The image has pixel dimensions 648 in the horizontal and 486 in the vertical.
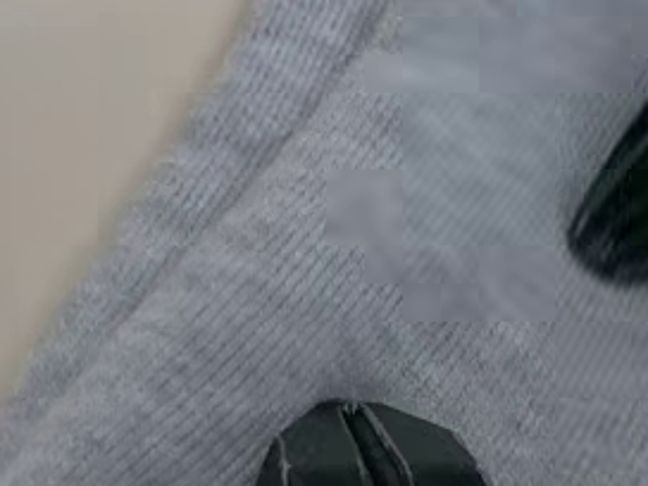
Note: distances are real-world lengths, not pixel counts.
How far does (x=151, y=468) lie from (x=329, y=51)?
5.9 cm

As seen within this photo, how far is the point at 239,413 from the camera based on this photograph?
8.6cm

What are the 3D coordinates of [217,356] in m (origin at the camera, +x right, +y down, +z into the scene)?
(-0.010, 0.011, 0.087)

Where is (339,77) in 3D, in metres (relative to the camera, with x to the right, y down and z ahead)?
(0.002, -0.019, 0.114)

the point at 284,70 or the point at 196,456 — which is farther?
the point at 284,70

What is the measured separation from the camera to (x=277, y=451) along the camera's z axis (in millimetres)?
76

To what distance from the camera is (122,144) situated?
0.377 feet

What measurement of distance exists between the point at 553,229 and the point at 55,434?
0.202 ft

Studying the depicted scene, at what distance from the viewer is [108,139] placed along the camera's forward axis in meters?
0.115

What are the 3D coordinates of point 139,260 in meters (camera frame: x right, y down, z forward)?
(-0.020, 0.002, 0.100)

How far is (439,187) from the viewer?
0.106 m

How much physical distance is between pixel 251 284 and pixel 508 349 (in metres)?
0.030

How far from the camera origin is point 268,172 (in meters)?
0.103

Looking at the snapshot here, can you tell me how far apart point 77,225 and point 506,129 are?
51 millimetres

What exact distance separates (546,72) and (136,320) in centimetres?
6.1

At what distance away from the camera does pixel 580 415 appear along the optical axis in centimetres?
9.9

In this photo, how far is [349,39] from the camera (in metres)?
0.120

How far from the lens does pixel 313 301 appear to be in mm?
94

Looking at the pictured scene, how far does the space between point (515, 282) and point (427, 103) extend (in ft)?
0.076
